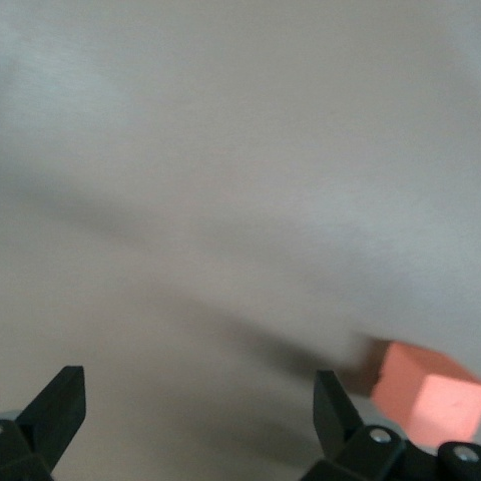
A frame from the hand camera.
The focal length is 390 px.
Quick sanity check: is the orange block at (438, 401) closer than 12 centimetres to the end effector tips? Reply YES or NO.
NO

